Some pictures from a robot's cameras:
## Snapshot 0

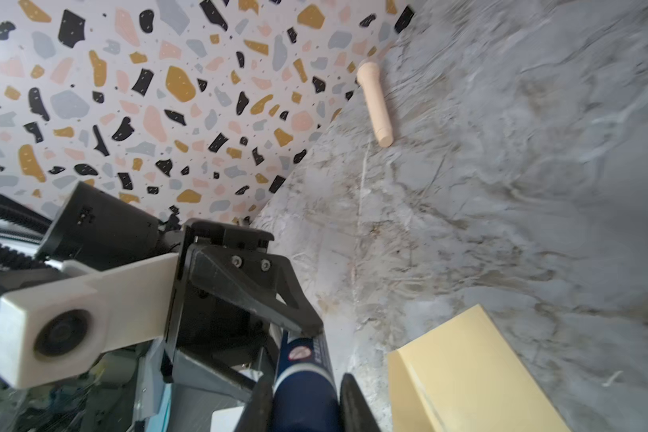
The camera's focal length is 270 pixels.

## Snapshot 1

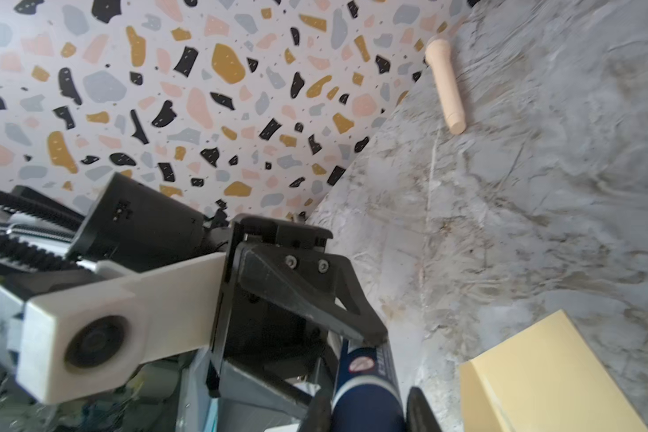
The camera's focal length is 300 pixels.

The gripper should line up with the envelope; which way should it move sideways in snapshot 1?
Right.
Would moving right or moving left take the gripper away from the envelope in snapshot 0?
Left.
